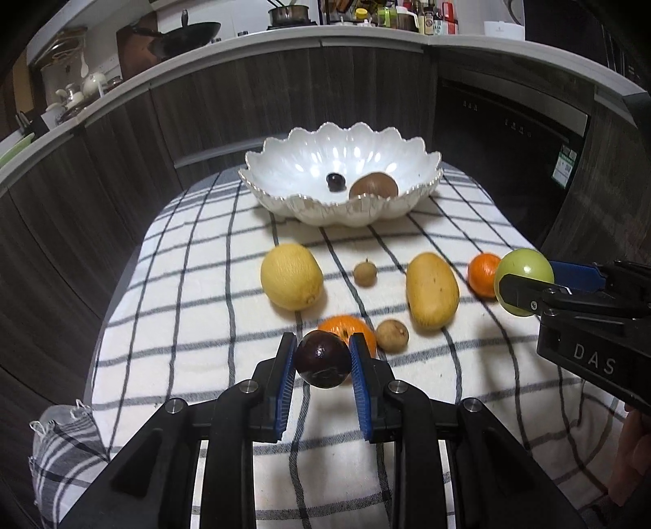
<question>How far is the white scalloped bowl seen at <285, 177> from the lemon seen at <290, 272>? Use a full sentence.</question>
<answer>The vector from the white scalloped bowl seen at <285, 177> to the lemon seen at <290, 272> has a length of 24.5 cm.</answer>
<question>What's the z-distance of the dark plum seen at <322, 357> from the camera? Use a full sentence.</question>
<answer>Judging by eye, the dark plum seen at <322, 357> is 10.3 cm from the camera.</answer>
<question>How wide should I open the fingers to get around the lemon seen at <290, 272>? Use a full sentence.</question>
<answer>The real width of the lemon seen at <290, 272> is roughly 5.1 cm.</answer>
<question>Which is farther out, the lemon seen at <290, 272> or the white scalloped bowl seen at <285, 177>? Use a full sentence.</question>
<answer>For the lemon seen at <290, 272> versus the white scalloped bowl seen at <285, 177>, the deeper object is the white scalloped bowl.</answer>
